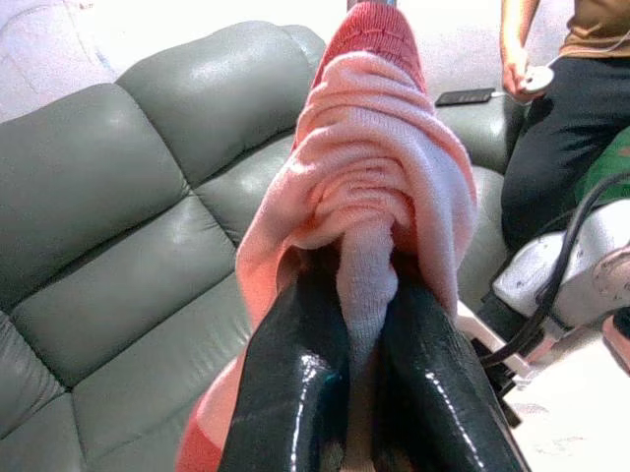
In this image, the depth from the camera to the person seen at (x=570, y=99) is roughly 903 mm.
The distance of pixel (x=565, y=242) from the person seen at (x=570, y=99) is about 838 mm.
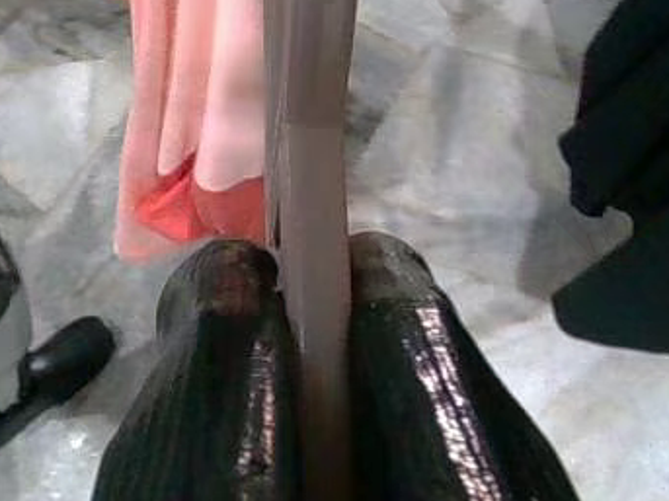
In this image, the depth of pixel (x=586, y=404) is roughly 840 mm.
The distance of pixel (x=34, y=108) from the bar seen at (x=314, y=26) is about 975 mm.
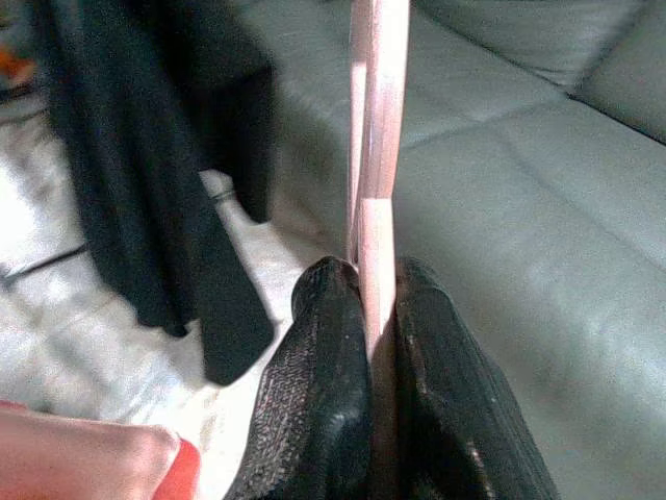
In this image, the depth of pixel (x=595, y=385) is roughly 459 mm.
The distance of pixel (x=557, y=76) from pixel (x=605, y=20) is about 126 mm.
